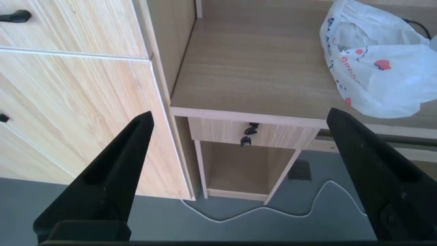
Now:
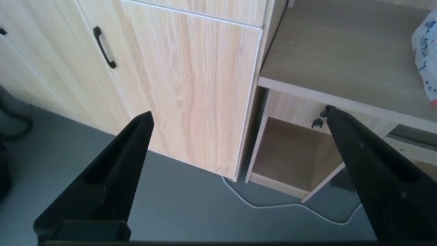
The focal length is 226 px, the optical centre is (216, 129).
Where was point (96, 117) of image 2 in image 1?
[18, 169]
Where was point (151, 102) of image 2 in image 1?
[71, 147]
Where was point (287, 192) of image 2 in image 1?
[248, 198]
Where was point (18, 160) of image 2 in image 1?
out of view
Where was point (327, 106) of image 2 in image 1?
[251, 124]
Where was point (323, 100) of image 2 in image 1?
[243, 119]
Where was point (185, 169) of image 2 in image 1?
[139, 199]
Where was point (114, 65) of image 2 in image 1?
[6, 118]
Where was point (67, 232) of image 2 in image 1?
on the gripper
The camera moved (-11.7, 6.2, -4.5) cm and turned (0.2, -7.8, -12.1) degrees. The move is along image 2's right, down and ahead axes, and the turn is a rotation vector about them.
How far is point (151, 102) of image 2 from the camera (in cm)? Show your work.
Match in image 1: (71, 147)
Lens distortion: small
With the camera's turn undone = (71, 147) rotated by (-0.2, 7.8, 12.1) degrees = (110, 121)
Shift in x = 110 - 151 = -41 px
Pixels from centre = 110 - 216 = -106 px
Depth = (focal length · move right - pixels from centre · move ahead) / shift = (226 · (-11.7) - (-106) · (-4.5)) / (-41) = (-2644.2 - 477) / (-41) = -3121.2 / (-41) = 76.1 cm
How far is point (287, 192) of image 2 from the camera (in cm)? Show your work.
Match in image 1: (248, 198)
Lens distortion: small
With the camera's turn undone = (248, 198) rotated by (-0.2, 7.8, 12.1) degrees = (264, 209)
Shift in x = 264 - 287 = -23 px
Pixels from centre = 264 - 216 = 48 px
Depth = (focal length · move right - pixels from centre · move ahead) / shift = (226 · (-11.7) - 48 · (-4.5)) / (-23) = (-2644.2 - (-216)) / (-23) = -2428.2 / (-23) = 105.6 cm
